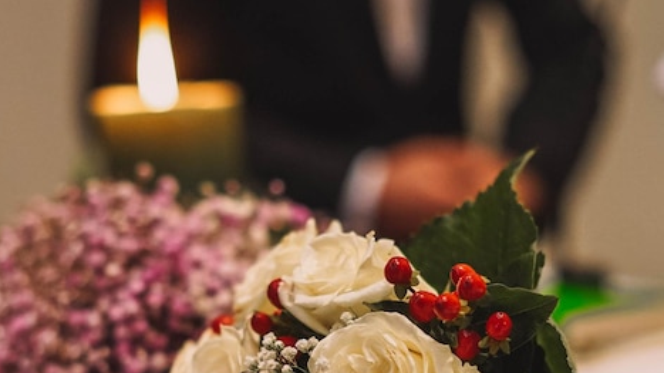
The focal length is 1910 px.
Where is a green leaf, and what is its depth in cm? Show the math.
Location: (482, 238)
Opposite edges: (413, 264), (532, 219)
Size in pixels = sqrt((532 - 413)^2 + (264 - 219)^2) = 127 px
Actual size ≈ 5.2 cm
Depth = focal length * actual size / size in pixels = 1910 * 5.2 / 127 = 78.2 cm
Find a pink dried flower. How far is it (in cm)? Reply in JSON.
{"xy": [87, 350], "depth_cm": 93.5}
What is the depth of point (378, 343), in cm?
71.9
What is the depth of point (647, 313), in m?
1.316
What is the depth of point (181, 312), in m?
0.946
